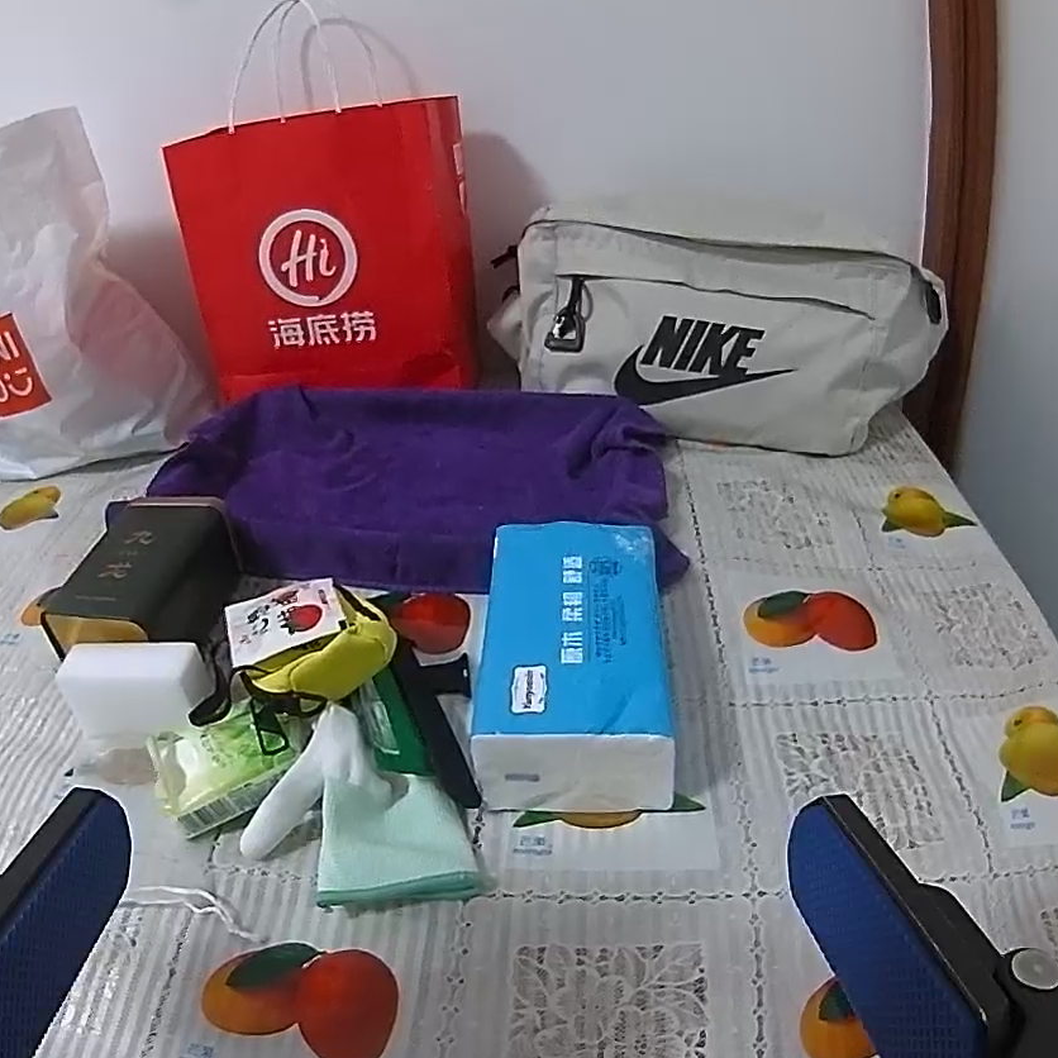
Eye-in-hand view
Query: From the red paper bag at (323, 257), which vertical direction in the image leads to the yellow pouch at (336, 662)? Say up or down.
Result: Down.
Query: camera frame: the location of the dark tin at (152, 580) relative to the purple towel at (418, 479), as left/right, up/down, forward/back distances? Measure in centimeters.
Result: Left by 14.4 cm, down by 7.6 cm, back by 16.9 cm.
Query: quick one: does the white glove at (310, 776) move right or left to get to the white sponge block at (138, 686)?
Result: Left.
